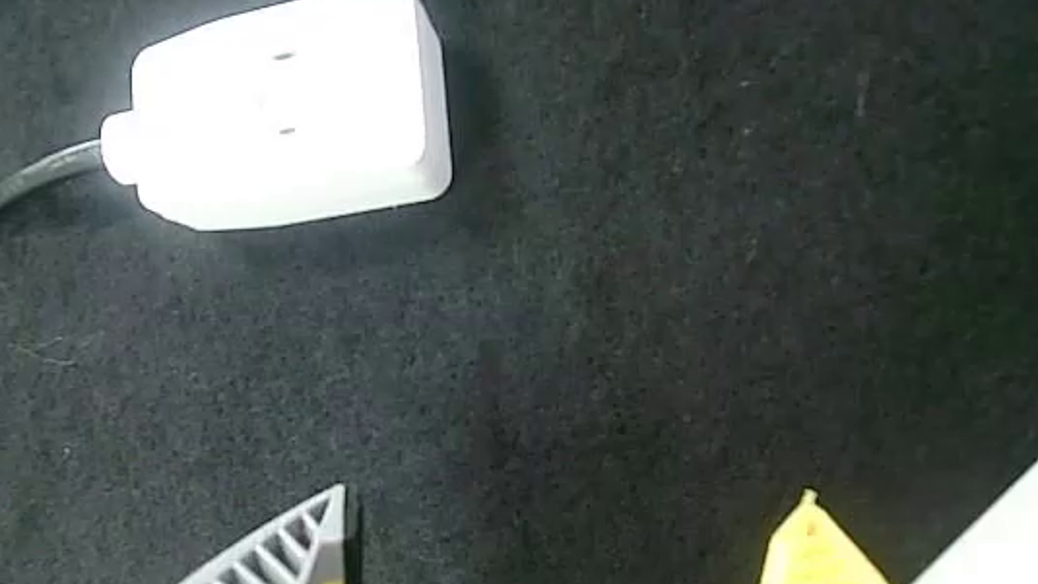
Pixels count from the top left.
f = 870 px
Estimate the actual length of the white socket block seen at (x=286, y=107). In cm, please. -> 5.1 cm
